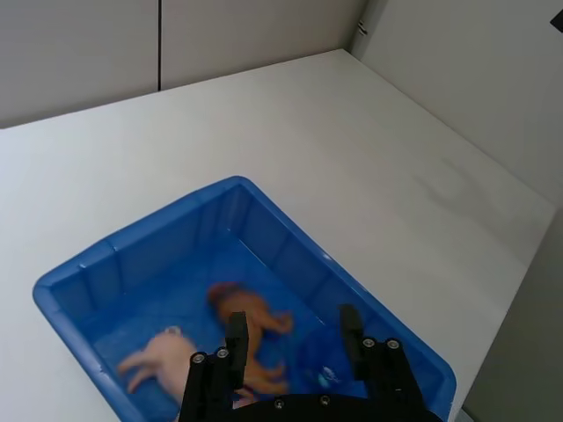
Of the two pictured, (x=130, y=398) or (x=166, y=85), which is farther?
(x=166, y=85)

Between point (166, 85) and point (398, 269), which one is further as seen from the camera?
point (166, 85)

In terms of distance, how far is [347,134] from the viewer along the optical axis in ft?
1.726

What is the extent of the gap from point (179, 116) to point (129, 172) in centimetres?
11.4

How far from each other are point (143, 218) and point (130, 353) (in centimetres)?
10.2

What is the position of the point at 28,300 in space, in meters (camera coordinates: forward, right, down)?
(0.264, -0.196, 0.072)

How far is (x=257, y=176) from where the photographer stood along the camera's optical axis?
1.351 ft

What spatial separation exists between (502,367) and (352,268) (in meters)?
0.649

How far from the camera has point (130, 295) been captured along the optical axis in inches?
10.93

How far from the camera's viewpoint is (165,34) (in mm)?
433

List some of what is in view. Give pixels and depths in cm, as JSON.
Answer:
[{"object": "box", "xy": [97, 273], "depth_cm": 23.3}]

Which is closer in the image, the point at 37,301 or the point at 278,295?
the point at 37,301

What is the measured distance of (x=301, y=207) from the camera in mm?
399

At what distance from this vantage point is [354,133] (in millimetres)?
536

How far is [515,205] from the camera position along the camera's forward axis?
1.806 ft

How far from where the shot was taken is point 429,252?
415mm

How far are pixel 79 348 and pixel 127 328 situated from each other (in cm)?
7.3

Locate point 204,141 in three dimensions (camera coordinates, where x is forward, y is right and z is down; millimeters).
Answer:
(426, -96, -80)
